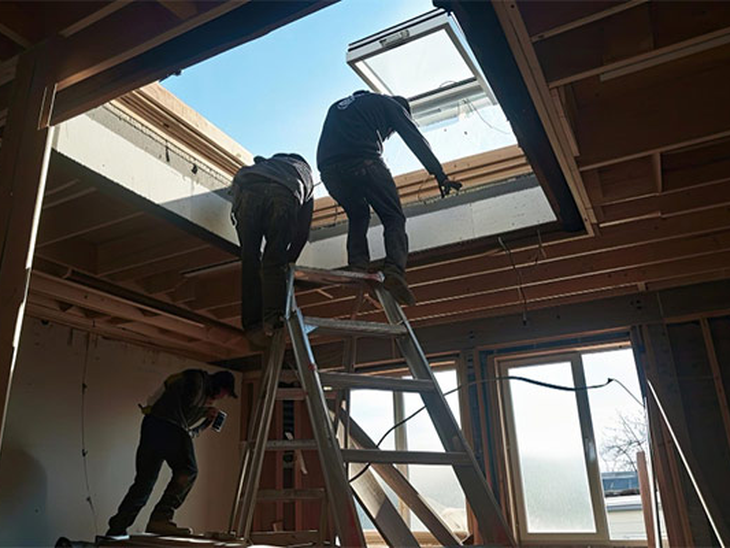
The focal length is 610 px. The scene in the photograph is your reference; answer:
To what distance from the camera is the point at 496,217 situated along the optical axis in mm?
3858

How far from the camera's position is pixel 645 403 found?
15.2 ft

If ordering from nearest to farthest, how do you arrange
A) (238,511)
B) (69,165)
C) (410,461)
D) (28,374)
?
(410,461) → (238,511) → (69,165) → (28,374)

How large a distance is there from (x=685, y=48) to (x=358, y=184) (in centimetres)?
161

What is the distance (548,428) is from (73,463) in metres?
3.83

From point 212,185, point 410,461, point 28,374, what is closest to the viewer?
point 410,461

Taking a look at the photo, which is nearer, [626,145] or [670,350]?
[626,145]

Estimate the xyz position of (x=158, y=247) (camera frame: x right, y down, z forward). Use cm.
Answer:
(-139, -18, 405)

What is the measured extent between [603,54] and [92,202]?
2857mm

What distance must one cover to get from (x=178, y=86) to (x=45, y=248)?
1397mm

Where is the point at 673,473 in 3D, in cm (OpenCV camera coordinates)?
(225, 145, 445)

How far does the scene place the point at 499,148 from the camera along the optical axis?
3863 millimetres

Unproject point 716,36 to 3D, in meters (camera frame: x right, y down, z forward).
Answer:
(1.32, -0.89, 2.29)

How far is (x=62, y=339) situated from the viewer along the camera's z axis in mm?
4946

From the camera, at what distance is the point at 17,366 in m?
4.51

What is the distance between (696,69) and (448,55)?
1.42 meters

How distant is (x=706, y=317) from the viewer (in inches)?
184

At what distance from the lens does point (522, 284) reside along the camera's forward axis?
4597 millimetres

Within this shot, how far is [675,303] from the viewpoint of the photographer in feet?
15.8

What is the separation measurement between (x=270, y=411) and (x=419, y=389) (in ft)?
1.88

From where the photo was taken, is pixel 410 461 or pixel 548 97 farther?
pixel 548 97

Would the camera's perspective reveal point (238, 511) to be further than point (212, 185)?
No

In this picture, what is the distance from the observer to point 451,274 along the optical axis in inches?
175
